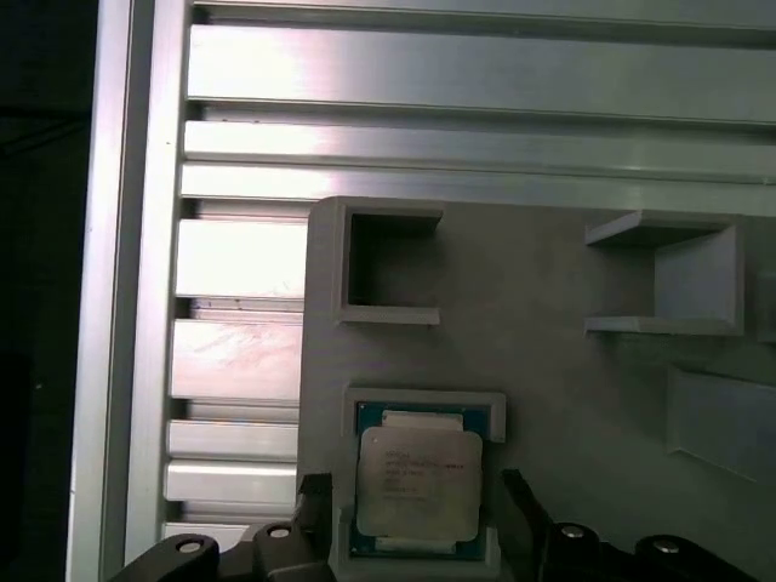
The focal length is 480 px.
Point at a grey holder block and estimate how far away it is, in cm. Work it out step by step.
Pixel: (699, 251)
Opposite edges: (663, 332), (666, 212)
Span in the image = √((666 - 663)² + (332 - 212)²) = 120 px
True span ≈ 3.8 cm
Depth = focal length · true span / span in the image = 480 · 3.8 / 120 = 15.2 cm
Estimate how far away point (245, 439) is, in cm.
19.0
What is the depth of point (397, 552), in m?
0.17
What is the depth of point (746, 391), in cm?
14.8
